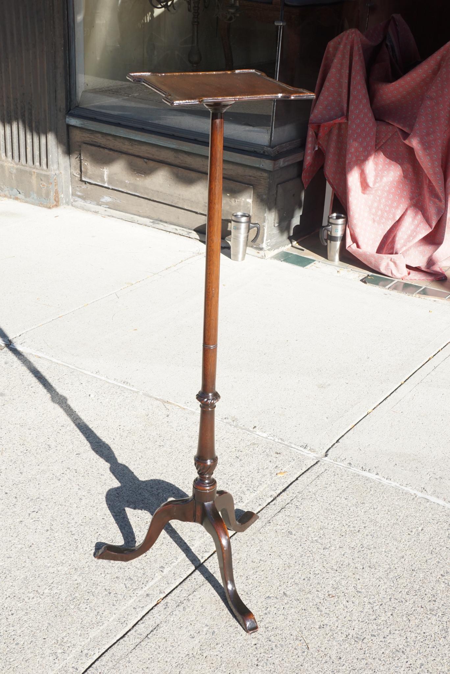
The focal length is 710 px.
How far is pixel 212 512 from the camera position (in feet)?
8.15

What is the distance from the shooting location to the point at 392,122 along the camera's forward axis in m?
5.12

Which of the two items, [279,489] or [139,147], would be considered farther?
[139,147]

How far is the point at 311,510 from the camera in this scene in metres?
2.89

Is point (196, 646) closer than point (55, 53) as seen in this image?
Yes

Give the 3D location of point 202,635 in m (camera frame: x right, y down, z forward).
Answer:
(-0.07, 0.97, 2.31)

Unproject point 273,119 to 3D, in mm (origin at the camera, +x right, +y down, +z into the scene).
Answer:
(368, -1658, 5402)

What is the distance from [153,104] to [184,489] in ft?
13.2

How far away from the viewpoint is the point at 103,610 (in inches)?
93.6

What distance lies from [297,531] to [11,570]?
108 cm

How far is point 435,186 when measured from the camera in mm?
5020

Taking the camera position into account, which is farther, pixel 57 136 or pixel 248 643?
pixel 57 136

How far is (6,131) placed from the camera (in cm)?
640

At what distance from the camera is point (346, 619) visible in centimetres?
239

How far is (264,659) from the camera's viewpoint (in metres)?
2.24

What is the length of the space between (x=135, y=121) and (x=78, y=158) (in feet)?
2.26

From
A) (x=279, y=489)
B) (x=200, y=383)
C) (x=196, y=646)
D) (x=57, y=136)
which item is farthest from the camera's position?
(x=57, y=136)

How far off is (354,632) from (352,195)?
11.8 feet

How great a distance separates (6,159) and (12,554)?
4791 mm

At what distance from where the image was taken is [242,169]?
548 centimetres

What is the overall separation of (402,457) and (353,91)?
3.02 meters

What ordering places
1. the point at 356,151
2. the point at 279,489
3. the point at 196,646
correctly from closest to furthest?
the point at 196,646 → the point at 279,489 → the point at 356,151

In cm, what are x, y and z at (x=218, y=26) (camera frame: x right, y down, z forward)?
(-5, -242, 552)
